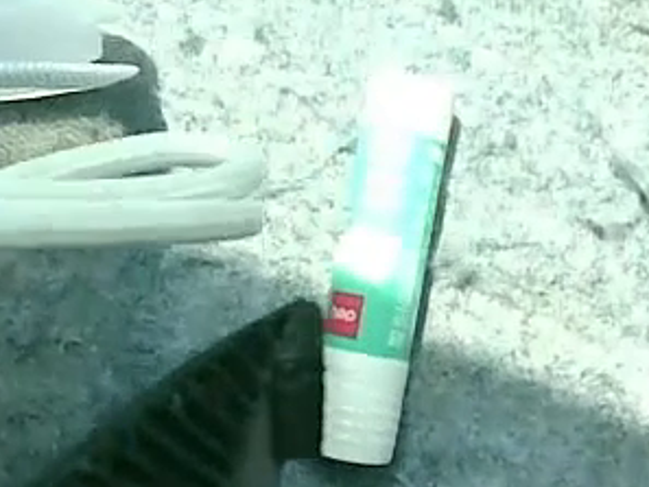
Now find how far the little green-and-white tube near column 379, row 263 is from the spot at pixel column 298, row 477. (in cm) 5.2
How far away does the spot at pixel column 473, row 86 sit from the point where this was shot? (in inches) 9.0
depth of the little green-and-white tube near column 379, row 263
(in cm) 21.1
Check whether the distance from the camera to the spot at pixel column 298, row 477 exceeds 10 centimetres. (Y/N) Y
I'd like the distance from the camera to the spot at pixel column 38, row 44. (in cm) 21.3
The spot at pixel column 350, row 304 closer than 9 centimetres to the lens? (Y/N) N
